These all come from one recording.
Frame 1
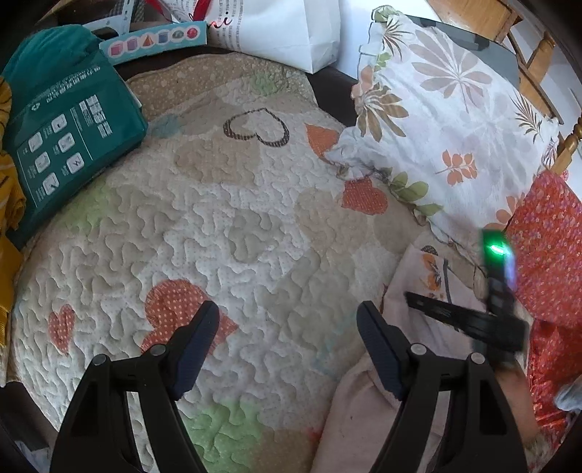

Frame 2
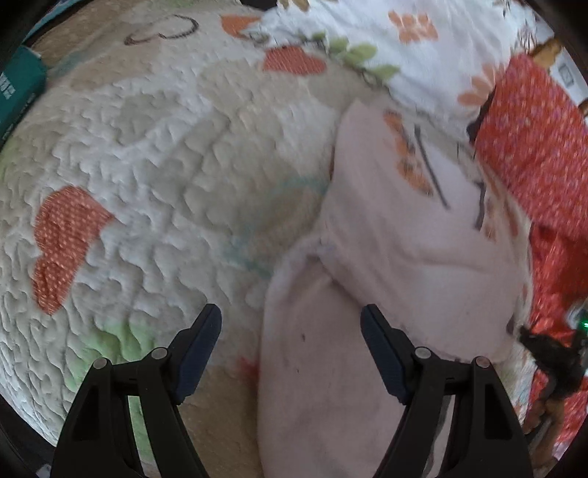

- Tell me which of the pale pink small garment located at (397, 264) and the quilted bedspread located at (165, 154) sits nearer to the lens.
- the quilted bedspread
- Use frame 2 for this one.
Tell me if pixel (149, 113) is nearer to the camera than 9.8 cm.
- nope
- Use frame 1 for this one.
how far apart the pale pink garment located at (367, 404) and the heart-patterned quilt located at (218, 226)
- ~25.6 cm
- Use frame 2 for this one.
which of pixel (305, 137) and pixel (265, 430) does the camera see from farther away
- pixel (305, 137)
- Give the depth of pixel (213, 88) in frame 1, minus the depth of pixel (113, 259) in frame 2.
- 21.2 cm
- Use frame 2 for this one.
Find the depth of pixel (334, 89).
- ~22.6 cm
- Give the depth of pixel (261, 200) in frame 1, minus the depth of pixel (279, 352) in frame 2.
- 13.1 cm
